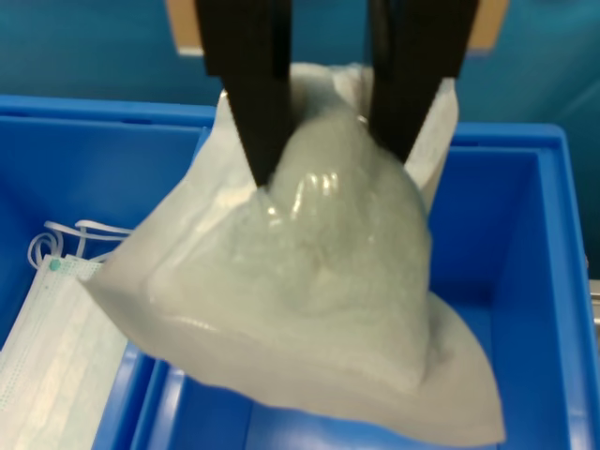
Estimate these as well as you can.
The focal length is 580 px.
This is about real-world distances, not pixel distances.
> Let me check the distance from pixel (562, 386) to pixel (73, 378). Reply in plain English.
It comes to 0.245 metres.
> Of pixel (516, 427) and pixel (80, 274), which lies nearer to the camera? Reply in plain English.
Pixel (516, 427), it seems.
> Give the depth of pixel (549, 317) relative to the camera. Reply in plain English.
Close to 0.216 metres.
> Find the depth of pixel (73, 378). Reply in plain English.
The camera is 0.318 metres from pixel (73, 378).
